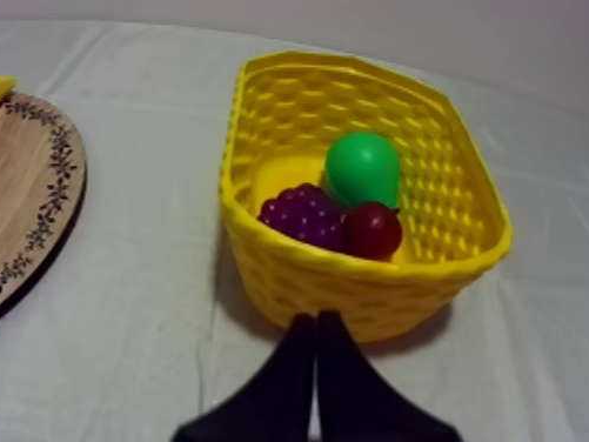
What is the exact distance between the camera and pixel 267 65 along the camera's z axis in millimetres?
350

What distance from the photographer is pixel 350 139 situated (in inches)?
14.95

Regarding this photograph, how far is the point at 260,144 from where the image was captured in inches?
15.66

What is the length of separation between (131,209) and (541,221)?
40.9 centimetres

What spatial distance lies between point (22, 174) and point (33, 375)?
18.7 centimetres

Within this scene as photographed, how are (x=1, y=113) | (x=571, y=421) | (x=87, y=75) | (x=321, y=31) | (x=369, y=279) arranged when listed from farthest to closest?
(x=321, y=31)
(x=87, y=75)
(x=1, y=113)
(x=571, y=421)
(x=369, y=279)

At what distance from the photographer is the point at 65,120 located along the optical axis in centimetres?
39.2

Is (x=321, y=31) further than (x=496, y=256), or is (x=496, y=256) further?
(x=321, y=31)

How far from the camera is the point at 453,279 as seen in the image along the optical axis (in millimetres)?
231

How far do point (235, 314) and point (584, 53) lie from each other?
2.234ft

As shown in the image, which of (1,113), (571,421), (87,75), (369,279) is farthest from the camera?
(87,75)

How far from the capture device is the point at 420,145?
39.3 centimetres

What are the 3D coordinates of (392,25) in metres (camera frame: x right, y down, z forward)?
(0.135, -0.280, 0.598)

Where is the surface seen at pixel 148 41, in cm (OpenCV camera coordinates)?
(-19.6, -23.5, 54.9)

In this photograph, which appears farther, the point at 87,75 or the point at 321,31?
the point at 321,31

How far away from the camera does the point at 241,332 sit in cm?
30.0

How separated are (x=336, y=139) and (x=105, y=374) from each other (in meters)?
0.29

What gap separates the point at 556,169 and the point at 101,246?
0.54m

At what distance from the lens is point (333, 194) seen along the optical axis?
0.39m

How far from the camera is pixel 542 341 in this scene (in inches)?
13.14

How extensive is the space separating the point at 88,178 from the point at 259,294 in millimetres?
197

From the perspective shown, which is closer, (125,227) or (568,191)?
(125,227)

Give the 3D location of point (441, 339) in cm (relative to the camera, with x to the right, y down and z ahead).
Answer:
(10.9, 8.9, 32.1)
